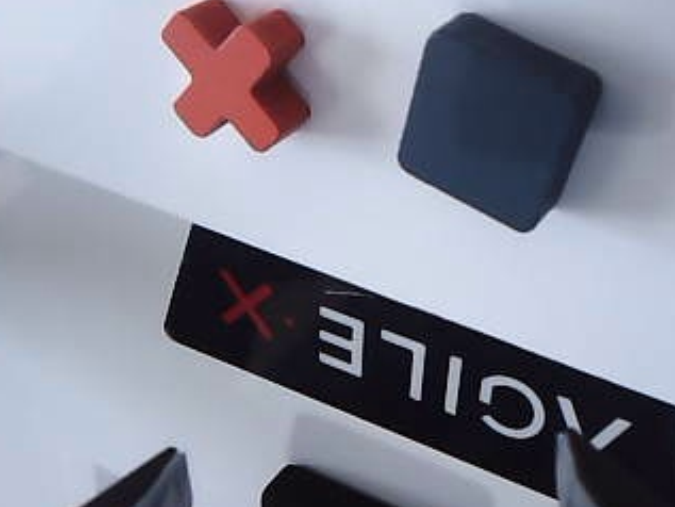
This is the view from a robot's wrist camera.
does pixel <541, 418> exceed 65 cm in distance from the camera no
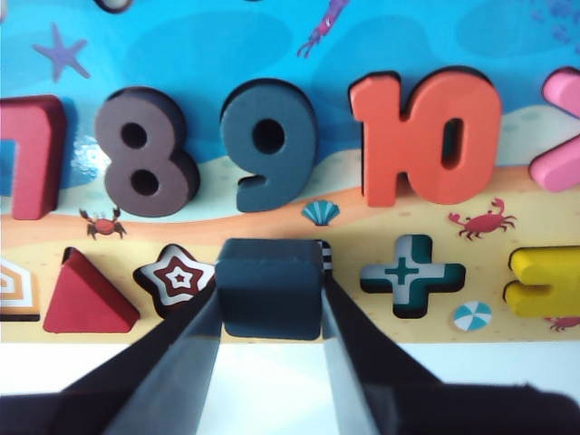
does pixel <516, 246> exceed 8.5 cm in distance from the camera yes
